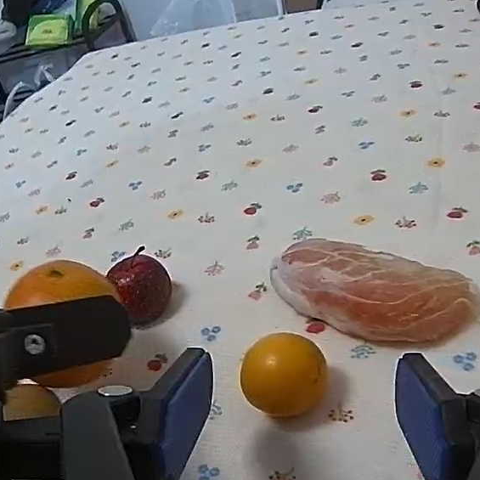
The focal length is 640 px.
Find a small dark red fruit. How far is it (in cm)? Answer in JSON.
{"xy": [143, 282], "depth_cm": 22.4}
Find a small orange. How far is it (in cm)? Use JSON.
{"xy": [58, 282], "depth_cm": 18.3}
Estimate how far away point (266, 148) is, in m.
0.315
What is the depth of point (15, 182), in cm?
35.3
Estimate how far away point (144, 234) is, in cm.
27.8
